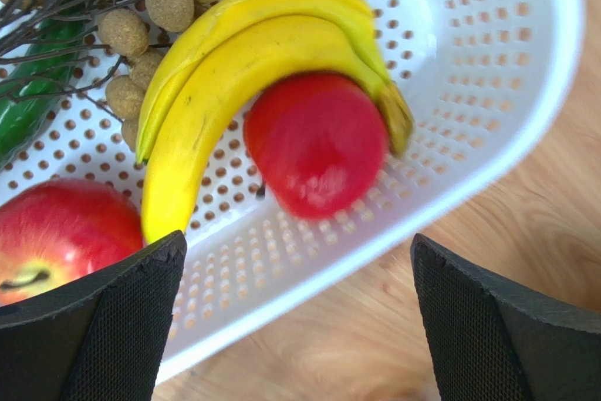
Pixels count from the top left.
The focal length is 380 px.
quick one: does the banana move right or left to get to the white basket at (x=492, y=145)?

right

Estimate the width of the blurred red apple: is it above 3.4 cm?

yes

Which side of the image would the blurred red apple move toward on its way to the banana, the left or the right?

left

